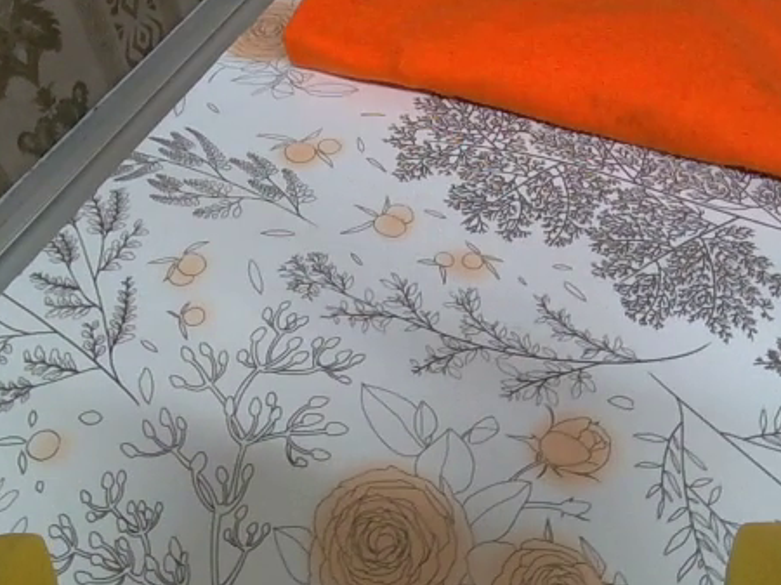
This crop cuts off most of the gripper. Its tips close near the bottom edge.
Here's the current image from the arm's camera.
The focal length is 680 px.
The lateral and vertical move bringing the gripper in line with the orange fabric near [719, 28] is 12.4 cm to the right and 5.8 cm up.
The remaining forward travel before the fingers are even with the orange fabric is 19.9 cm.
